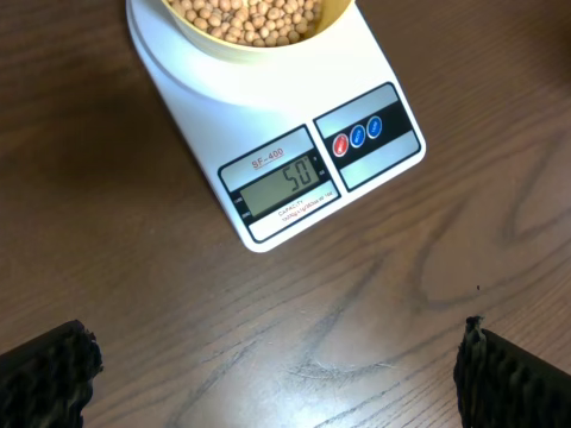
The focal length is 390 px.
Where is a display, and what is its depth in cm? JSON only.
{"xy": [294, 177], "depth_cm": 25.4}
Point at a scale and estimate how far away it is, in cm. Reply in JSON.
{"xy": [302, 132], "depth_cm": 25.5}
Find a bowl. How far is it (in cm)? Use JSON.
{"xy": [233, 52], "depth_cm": 20.1}
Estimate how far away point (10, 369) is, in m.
0.069
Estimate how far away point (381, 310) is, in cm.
27.8
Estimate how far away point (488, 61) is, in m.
0.318
